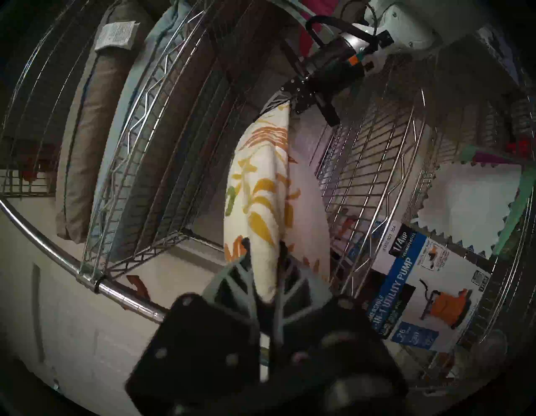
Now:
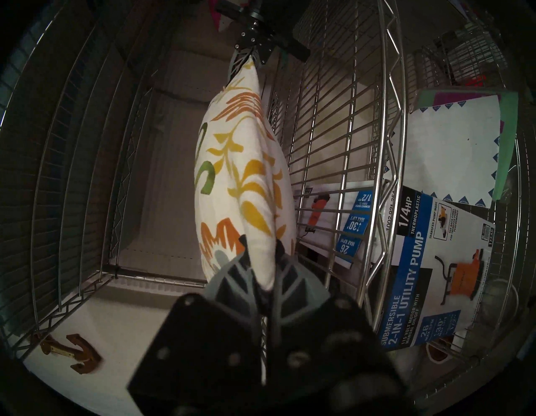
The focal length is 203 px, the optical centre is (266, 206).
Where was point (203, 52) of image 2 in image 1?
[288, 74]
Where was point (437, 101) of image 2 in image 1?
[475, 158]
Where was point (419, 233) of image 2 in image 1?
[408, 259]
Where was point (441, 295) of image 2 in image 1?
[421, 311]
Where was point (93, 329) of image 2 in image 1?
[153, 273]
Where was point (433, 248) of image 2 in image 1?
[419, 273]
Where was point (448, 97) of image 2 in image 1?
[484, 157]
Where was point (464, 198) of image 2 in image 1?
[471, 246]
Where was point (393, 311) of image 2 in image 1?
[377, 305]
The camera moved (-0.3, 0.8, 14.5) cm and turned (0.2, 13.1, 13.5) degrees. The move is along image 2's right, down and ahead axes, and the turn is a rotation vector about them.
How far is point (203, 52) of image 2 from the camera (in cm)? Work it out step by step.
Same point in image 1: (288, 74)
Lens distortion: too large to triangulate
Depth by eye ≈ 64.8 cm
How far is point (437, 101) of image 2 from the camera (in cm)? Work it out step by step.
Same point in image 1: (475, 158)
Lens distortion: too large to triangulate
Depth by eye ≈ 41.2 cm
